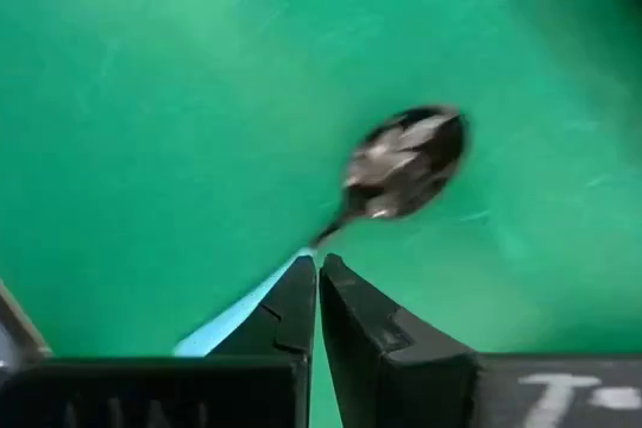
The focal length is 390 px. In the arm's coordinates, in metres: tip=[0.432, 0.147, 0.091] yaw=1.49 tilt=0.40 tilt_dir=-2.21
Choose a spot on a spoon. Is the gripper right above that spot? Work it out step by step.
Spoon: pixel (406, 159)
Going straight down, the gripper lands at: (370, 223)
Gap right in the image ≈ 0.016 m
Gap up in the image ≈ 0.032 m
Image right, in the arm's axes = (cos(yaw), sin(yaw)) = (cos(1.49), sin(1.49)) = (0.081, 0.997)
Image up, in the arm's axes = (-sin(yaw), cos(yaw)) = (-0.997, 0.081)
Move = gap right × image right + gap up × image up = 0.016 × (0.081, 0.997) + 0.032 × (-0.997, 0.081) = (-0.031, 0.019) m
New position = tip + move = (0.432, 0.147) + (-0.031, 0.019) = (0.401, 0.166) m
Length of the move = √((-0.031)² + 0.019²) = 0.036 m
Lined up (within 0.02 m)? 0.036 ≥ 0.02, so no
